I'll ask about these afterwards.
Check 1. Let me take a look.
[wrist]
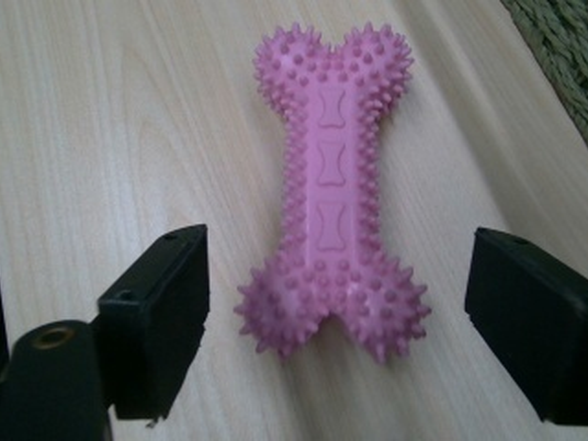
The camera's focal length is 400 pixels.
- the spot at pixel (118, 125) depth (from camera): 16.8cm
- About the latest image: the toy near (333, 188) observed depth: 12.6cm
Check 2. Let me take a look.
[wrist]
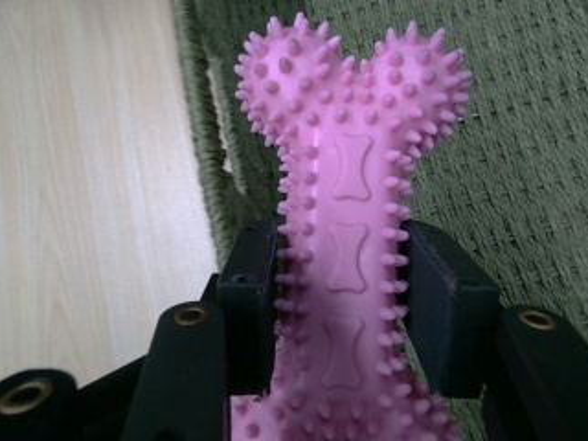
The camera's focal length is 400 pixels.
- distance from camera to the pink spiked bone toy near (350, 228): 8.1cm
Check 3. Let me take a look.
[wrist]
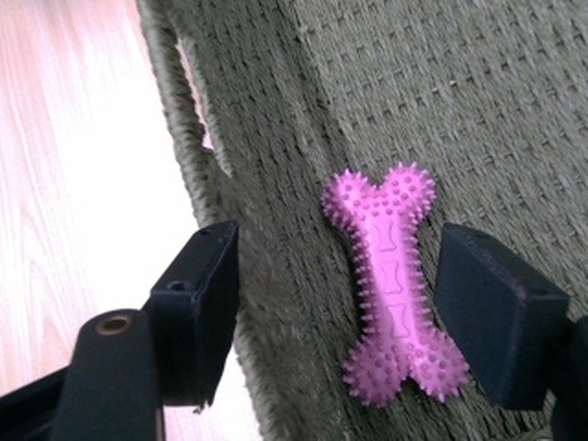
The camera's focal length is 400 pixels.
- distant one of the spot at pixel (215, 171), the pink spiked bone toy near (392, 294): The pink spiked bone toy near (392, 294)
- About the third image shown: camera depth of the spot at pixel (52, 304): 26.5cm
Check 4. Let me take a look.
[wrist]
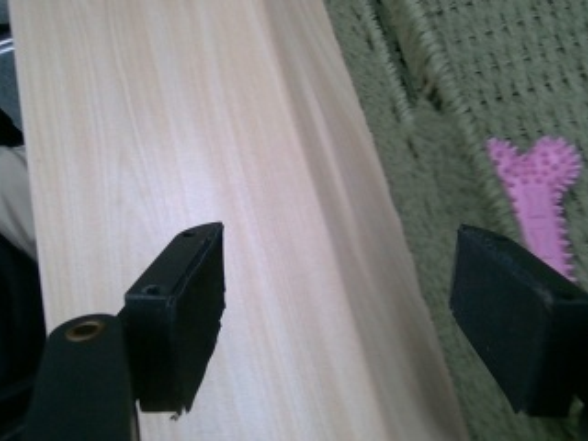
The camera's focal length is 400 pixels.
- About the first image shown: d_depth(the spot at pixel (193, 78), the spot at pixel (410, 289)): 5.4cm
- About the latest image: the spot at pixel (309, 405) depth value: 22.0cm
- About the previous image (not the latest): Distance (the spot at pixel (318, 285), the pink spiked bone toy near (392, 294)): 4.9cm
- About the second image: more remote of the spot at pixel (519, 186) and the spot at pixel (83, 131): The spot at pixel (83, 131)
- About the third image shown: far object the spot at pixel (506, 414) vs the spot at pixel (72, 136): The spot at pixel (72, 136)
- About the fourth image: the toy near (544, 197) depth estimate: 19.8cm
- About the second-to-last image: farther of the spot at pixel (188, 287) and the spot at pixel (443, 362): The spot at pixel (443, 362)
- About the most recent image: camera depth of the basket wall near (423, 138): 15.7cm
